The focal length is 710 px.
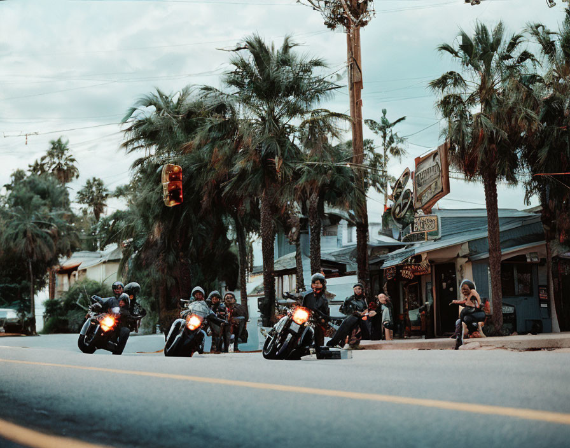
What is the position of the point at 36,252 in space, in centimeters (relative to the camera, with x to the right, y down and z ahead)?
(-1757, 205, 5025)

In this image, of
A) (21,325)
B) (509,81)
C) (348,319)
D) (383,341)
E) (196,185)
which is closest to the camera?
(348,319)

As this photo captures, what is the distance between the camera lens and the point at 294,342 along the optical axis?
10797mm

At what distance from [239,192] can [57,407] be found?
69.4 ft

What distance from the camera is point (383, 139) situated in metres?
53.6

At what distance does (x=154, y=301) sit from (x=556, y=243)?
863 inches

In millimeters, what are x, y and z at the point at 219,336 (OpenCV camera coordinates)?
(-1683, 2899, 18344)

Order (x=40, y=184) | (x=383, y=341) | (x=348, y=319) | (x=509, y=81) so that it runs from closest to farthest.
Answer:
(x=348, y=319) < (x=383, y=341) < (x=509, y=81) < (x=40, y=184)

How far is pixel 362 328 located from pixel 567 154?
10723 mm

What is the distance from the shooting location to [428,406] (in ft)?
12.1

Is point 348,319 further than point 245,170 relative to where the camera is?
No

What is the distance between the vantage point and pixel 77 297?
4794cm

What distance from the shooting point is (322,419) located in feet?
11.1

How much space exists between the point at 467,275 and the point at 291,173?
7.39m

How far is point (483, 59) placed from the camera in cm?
2283

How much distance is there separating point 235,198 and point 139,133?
651 centimetres

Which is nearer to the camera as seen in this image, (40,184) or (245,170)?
(245,170)

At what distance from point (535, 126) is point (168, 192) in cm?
1151

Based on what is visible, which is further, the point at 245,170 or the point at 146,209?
the point at 146,209

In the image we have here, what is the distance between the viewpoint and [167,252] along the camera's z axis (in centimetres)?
3156

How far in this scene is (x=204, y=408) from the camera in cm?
385

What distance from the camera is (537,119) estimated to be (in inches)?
856

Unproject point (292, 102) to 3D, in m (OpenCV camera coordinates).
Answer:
(0.27, -4.18, 24.41)
